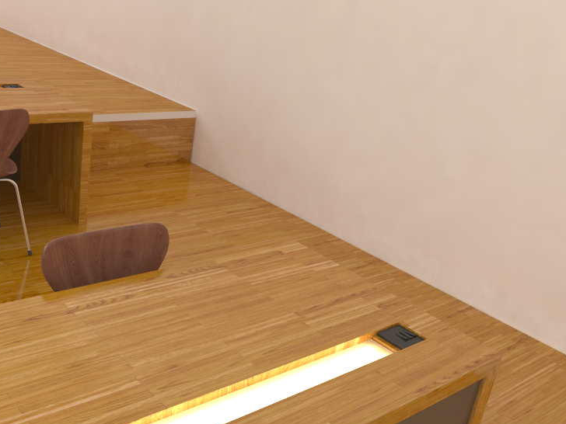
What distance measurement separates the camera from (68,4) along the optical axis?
5.94 meters

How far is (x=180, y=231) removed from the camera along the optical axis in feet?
12.2

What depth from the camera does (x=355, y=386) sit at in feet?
4.93

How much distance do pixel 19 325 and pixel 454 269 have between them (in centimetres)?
245

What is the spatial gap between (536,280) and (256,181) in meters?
1.92

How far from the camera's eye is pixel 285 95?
418cm

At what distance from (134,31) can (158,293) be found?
3941 millimetres

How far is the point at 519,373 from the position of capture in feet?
9.47

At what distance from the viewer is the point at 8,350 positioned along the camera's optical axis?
1407 millimetres

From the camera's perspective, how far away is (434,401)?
1569mm

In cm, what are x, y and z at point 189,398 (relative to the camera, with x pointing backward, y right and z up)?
(-136, -19, -37)

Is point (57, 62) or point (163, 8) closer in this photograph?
point (163, 8)

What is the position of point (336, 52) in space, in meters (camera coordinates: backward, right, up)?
(-3.86, 0.29, 0.88)

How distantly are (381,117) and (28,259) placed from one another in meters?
1.92

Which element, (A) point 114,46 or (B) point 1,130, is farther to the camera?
(A) point 114,46

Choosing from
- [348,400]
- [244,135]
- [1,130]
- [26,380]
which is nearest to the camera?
[26,380]

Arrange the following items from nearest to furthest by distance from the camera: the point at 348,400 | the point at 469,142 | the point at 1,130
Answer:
the point at 348,400 → the point at 1,130 → the point at 469,142

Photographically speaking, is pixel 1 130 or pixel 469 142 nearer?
pixel 1 130

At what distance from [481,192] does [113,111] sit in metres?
2.38

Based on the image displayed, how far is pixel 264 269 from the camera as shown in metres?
1.99

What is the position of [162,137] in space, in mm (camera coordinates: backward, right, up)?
(-4707, -823, 508)

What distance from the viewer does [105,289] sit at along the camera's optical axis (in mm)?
1723

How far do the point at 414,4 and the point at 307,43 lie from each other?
739mm
